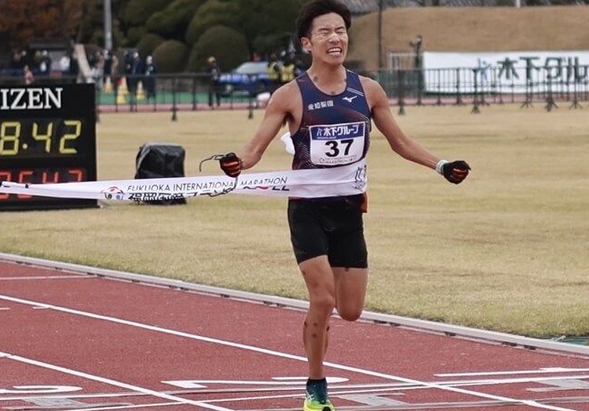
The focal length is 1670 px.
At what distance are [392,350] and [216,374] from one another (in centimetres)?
155

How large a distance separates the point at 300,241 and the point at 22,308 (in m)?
5.50

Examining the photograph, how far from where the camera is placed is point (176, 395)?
980 centimetres

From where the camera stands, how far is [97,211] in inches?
933

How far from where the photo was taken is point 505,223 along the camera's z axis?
20.9 meters

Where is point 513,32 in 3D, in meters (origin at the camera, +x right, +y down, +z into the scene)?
(10.28, -8.12, 78.22)

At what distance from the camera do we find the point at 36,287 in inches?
612

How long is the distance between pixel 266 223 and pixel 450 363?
10.6 metres

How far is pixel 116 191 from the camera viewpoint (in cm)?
1023

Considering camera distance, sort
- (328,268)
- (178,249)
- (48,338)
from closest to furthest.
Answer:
(328,268) → (48,338) → (178,249)

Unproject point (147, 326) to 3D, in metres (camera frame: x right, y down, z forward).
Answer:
(-1.14, 0.94, 12.93)

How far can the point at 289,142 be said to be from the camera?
9.49 meters

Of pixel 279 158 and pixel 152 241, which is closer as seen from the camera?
pixel 152 241

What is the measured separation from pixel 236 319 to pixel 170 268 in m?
3.67

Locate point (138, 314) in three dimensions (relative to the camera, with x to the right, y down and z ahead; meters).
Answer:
(-1.27, 0.89, 13.62)

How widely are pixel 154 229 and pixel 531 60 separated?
4514 centimetres

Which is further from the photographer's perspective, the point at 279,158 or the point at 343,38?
the point at 279,158

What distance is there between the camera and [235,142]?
126 ft

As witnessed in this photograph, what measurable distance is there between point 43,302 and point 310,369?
5745 mm

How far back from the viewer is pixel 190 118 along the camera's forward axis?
5255 centimetres

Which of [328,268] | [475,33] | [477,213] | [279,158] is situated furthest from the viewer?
[475,33]

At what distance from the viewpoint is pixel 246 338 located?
12300mm

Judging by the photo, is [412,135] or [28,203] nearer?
[28,203]
